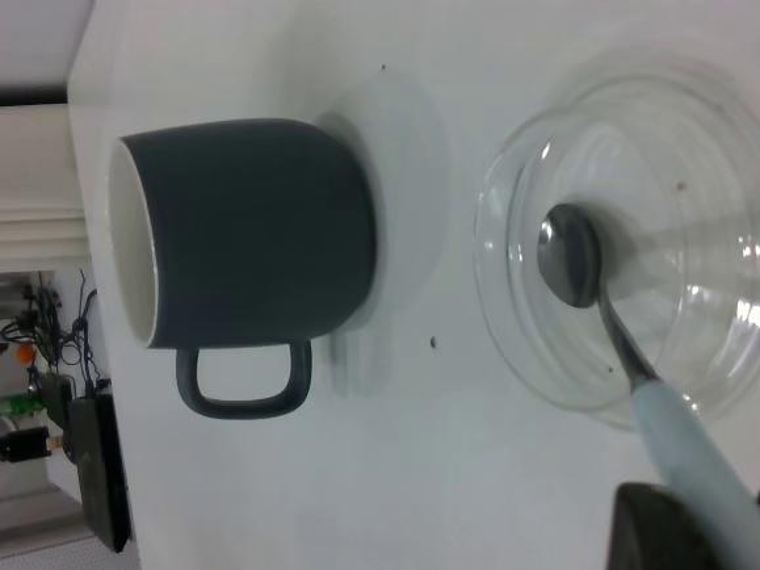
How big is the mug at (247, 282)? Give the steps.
Physical size ≈ 12.2 cm
Edge pixels: (231, 120), (261, 417)
Apparent size = √((261 − 231)² + (417 − 120)²) = 299 px
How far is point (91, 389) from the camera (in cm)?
143.9
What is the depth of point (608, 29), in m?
0.202
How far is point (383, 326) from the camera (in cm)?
32.3
